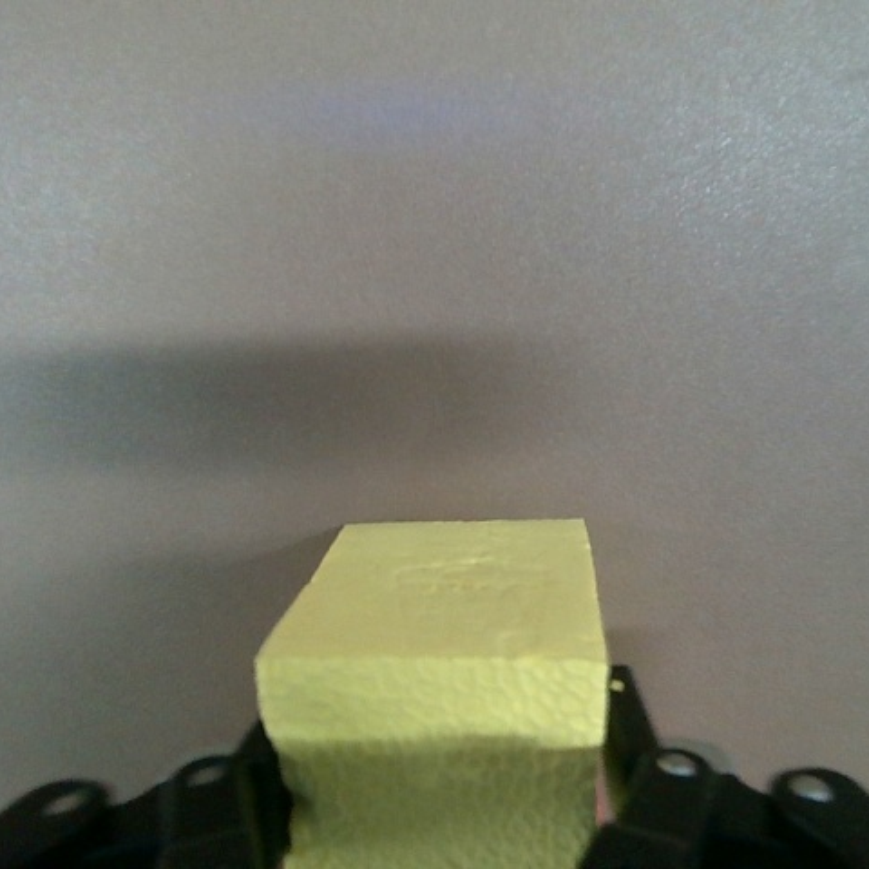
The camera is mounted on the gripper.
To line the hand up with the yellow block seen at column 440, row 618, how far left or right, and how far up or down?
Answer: Slide 0.1 cm to the left and 3.3 cm up.
